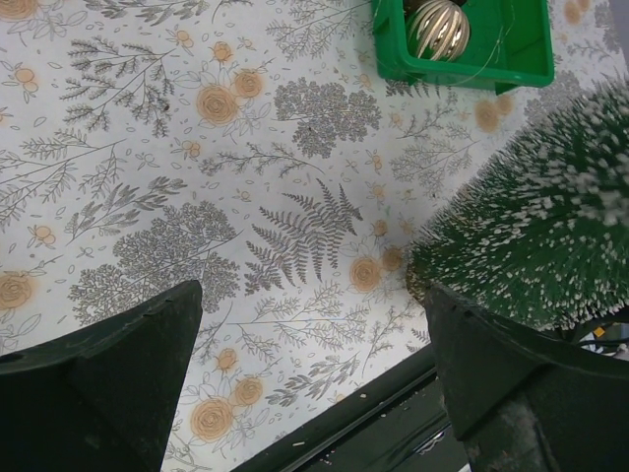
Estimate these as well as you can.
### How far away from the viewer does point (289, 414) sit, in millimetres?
Its depth is about 390 mm.

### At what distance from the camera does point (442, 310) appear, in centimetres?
Its depth is about 12.6 cm.

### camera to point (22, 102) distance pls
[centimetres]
I'd estimate 31.6 cm.

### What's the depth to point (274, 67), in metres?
The depth is 0.407 m.

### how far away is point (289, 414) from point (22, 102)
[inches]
I'd say 14.6 in.

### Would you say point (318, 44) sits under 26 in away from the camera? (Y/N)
Y

